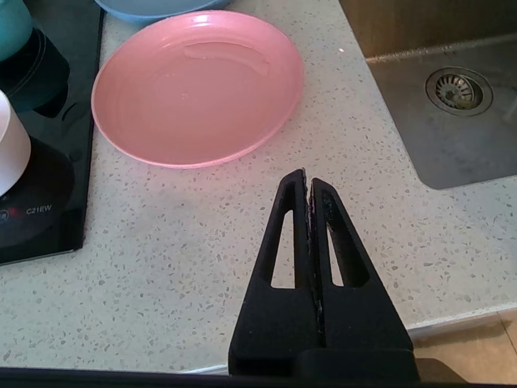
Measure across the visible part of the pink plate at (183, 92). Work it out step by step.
Physical size: about 20.2 cm
Edges: (92, 111), (303, 68)
Apparent size = sqrt((303 - 92)^2 + (111 - 68)^2) = 215 px
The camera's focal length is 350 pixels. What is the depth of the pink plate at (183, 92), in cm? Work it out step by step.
Distance from the camera = focal length * physical size / apparent size = 350 * 20.2 / 215 = 32.9 cm
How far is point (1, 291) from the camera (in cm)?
27.6
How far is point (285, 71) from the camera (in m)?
0.354
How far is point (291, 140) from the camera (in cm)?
32.3
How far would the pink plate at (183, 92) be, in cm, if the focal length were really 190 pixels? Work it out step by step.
Distance from the camera = focal length * physical size / apparent size = 190 * 20.2 / 215 = 17.9 cm
